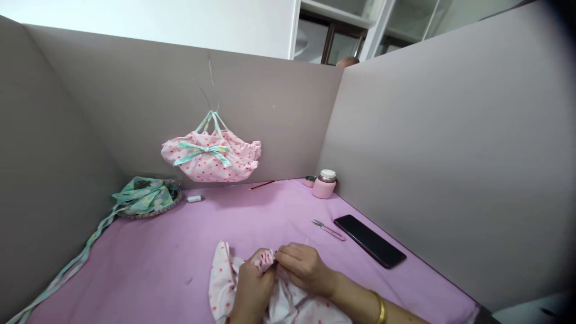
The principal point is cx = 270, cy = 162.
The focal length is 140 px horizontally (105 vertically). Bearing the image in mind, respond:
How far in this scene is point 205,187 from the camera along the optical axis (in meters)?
0.607

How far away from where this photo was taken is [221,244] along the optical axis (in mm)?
333

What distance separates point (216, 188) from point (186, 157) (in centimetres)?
29.4

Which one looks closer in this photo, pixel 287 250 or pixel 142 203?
pixel 287 250

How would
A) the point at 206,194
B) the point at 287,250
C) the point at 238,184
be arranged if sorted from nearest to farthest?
1. the point at 287,250
2. the point at 206,194
3. the point at 238,184

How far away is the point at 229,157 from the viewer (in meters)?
0.421

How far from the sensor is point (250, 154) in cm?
49.1

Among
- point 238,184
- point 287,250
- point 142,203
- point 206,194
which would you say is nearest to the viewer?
point 287,250

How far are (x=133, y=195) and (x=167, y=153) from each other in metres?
0.231

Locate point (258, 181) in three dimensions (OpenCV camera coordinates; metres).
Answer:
(-0.061, 0.127, 0.693)

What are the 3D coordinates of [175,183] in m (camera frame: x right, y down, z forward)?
(-0.374, 0.113, 0.548)

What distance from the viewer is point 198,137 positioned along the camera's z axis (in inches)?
15.36

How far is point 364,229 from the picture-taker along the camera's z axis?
1.400ft

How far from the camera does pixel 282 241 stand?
38.2 centimetres

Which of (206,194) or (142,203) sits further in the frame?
(206,194)

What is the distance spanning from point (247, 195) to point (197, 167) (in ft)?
0.872

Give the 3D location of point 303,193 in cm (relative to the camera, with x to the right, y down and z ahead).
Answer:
(14.0, 17.7, 60.3)

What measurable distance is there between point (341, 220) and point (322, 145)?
0.398 meters

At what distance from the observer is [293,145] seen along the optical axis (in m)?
0.624

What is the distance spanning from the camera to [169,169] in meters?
0.542

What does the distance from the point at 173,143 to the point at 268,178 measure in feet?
1.389

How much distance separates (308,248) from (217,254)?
0.687ft
